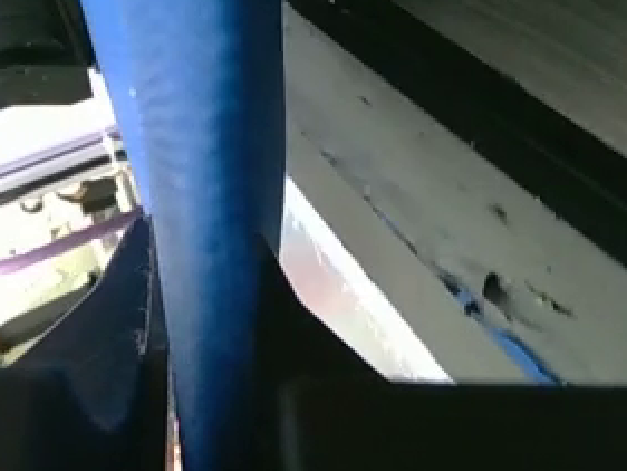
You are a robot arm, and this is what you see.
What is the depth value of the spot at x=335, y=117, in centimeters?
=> about 33.4 cm
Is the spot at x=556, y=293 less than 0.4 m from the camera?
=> yes
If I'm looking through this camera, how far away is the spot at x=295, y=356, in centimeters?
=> about 8.9 cm
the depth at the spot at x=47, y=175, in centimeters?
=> about 81.4 cm
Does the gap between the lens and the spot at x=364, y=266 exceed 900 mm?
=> no
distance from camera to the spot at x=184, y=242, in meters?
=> about 0.116 m
